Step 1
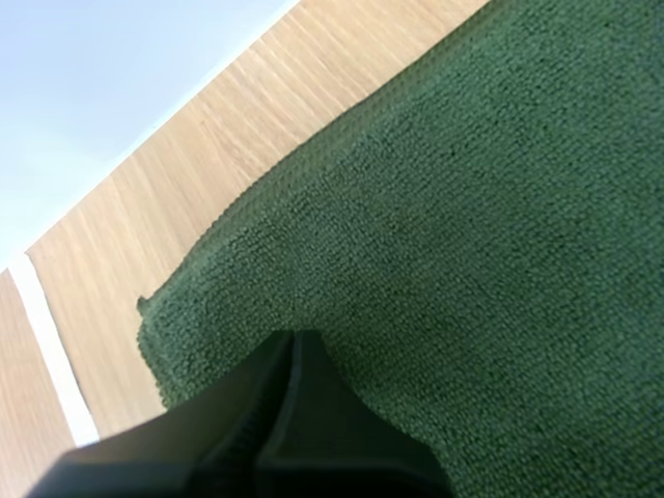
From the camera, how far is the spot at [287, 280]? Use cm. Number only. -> 13.0
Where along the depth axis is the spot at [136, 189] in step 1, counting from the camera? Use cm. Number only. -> 16.1
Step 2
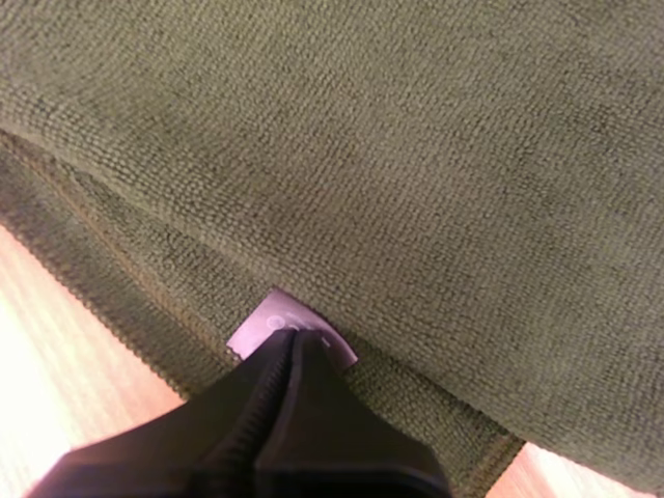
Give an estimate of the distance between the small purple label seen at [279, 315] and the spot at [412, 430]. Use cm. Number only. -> 7.0
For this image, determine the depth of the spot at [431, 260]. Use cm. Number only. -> 16.0
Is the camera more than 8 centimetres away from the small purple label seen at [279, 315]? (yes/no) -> yes
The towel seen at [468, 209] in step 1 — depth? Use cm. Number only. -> 11.8
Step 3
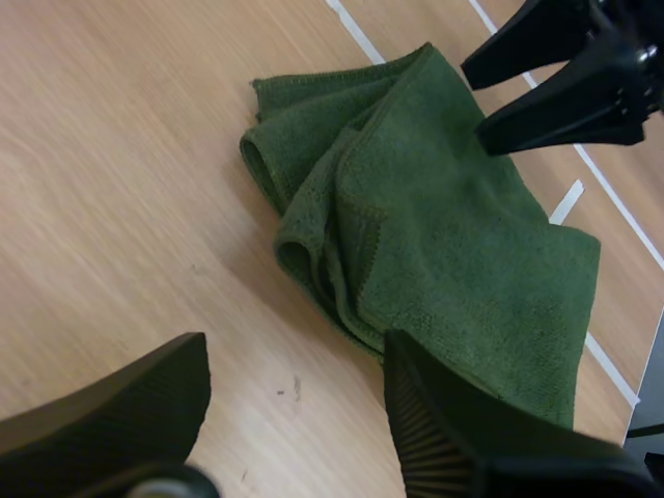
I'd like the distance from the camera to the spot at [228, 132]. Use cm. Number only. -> 23.8
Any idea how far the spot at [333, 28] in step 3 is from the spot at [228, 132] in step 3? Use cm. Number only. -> 13.9
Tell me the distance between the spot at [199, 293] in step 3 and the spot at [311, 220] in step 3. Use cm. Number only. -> 8.1
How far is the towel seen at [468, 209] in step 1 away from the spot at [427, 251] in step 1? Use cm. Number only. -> 1.7
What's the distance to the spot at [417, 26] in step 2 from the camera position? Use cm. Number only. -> 17.5
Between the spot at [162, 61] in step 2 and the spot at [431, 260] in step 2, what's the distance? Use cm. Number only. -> 13.5
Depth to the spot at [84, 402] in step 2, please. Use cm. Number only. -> 12.6
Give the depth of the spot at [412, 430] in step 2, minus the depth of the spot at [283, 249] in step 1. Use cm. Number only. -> 2.7
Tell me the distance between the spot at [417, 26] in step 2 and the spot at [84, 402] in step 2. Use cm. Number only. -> 19.2
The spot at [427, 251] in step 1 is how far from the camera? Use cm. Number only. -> 12.0
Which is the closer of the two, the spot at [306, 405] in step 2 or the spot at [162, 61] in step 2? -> spot at [306, 405] in step 2
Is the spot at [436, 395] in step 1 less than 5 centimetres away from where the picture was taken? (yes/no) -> no
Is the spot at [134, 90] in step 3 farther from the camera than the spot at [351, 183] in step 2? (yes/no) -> yes
